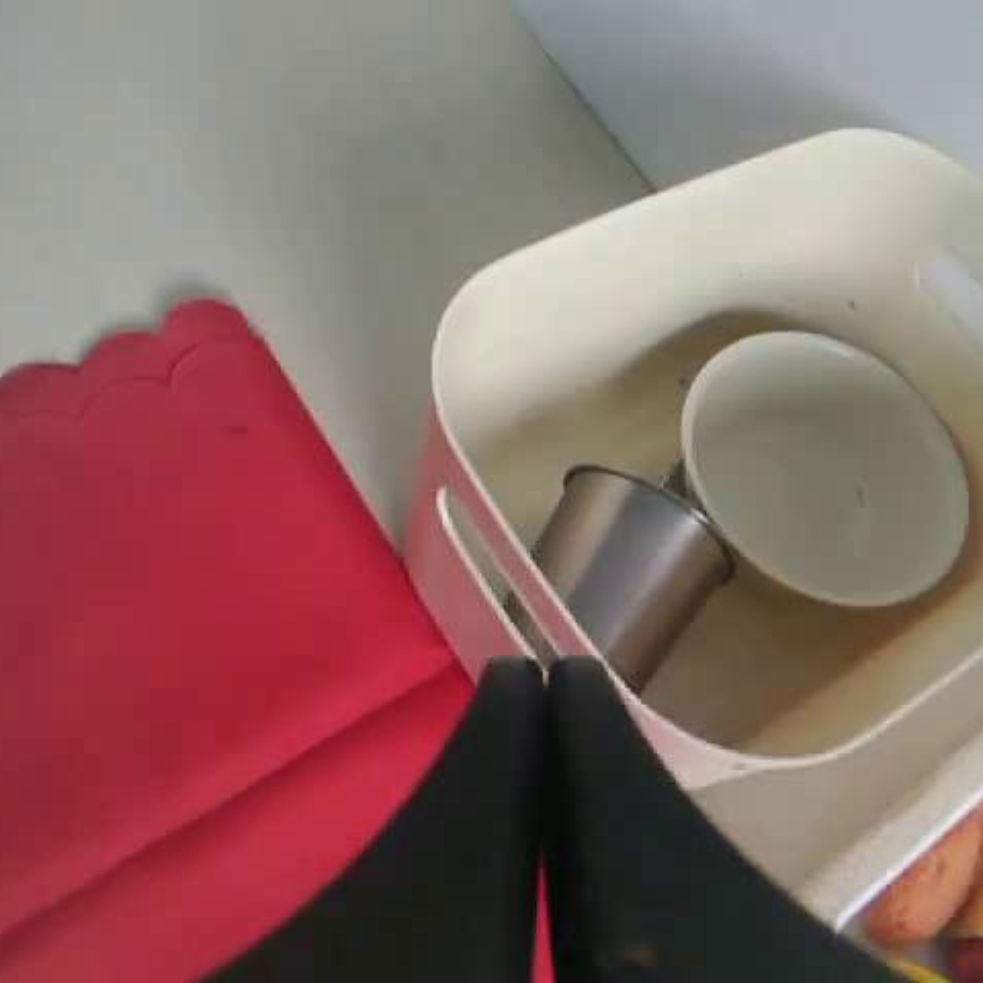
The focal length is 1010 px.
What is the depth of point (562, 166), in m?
0.520
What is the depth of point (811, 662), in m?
0.409
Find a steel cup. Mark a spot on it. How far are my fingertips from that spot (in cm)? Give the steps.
Where the fingertips would meet: pixel (552, 734), depth ≈ 12.0 cm
Steel cup: pixel (629, 564), depth ≈ 36.4 cm
Ahead = object depth − fingertip depth = 36.4 − 12.0 = 24.4 cm
Right of the fingertips ≈ 3.1 cm
Down from the fingertips ≈ 0.7 cm
Straight-line distance = √(ahead² + right² + down²) = √(24.4² + 3.1² + 0.7²) = 24.6 cm
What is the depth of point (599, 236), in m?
0.328
